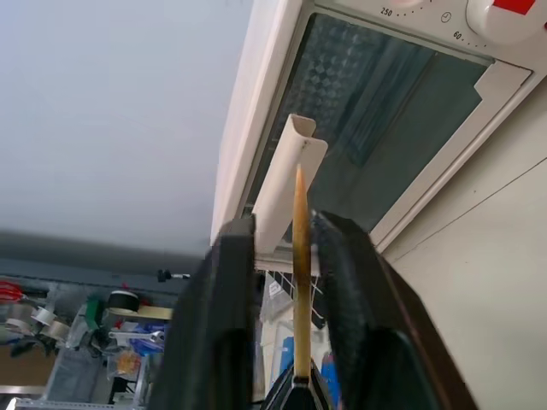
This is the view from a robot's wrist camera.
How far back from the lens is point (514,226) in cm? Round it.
25

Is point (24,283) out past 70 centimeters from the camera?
yes

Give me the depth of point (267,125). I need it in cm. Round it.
26

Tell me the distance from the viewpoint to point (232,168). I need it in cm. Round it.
30

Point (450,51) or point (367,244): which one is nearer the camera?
point (367,244)

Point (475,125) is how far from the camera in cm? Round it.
25

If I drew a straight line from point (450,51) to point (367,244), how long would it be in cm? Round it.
20

